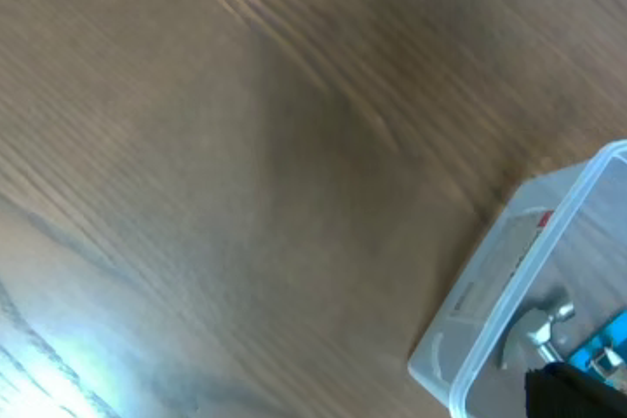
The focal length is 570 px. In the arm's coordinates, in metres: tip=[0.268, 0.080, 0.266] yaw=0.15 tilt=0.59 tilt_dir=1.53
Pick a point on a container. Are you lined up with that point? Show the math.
Container: at (612, 232)
Spot straight below the gripper: (200, 293)
Error right in the image ≈ 0.293 m
Error up in the image ≈ 0.044 m
Image right, in the arm's axes = (cos(yaw), sin(yaw)) = (cos(0.15), sin(0.15)) = (0.989, 0.149)
Image up, in the arm's axes = (-sin(yaw), cos(yaw)) = (-0.149, 0.989)
Move = error right * image right + error up * image up = 0.293 * (0.989, 0.149) + 0.044 * (-0.149, 0.989) = (0.283, 0.087) m
Goal = tip + move = (0.268, 0.080) + (0.283, 0.087) = (0.551, 0.167) m
Distance to move = sqrt(0.283^2 + 0.087^2) = 0.296 m
Lined up (within 0.02 m)? 0.296 >= 0.02, so no
